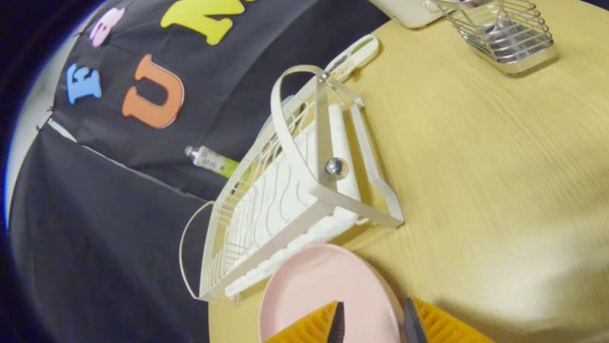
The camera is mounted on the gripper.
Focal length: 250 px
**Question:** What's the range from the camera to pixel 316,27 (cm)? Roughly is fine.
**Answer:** 61 centimetres

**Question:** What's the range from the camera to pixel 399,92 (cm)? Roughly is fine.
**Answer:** 29 centimetres

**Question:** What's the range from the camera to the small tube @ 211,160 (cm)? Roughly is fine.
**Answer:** 66 centimetres

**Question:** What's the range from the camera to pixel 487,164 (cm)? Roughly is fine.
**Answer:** 15 centimetres

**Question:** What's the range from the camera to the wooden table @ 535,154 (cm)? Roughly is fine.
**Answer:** 12 centimetres

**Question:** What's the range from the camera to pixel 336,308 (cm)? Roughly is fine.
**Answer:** 12 centimetres

